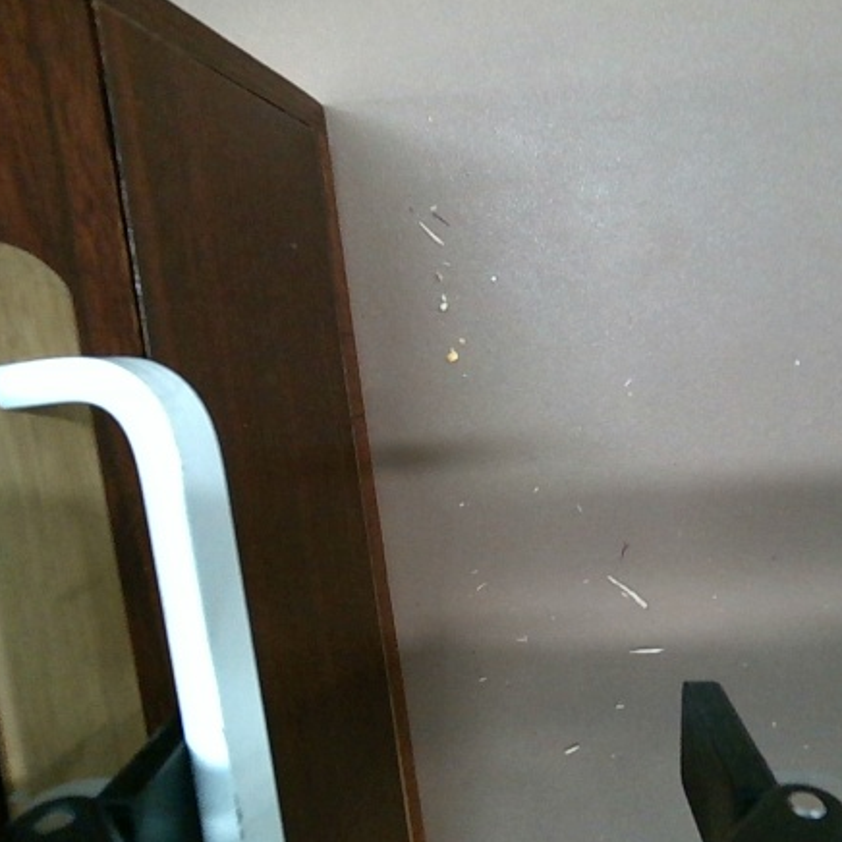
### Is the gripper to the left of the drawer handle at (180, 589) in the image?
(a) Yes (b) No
(b)

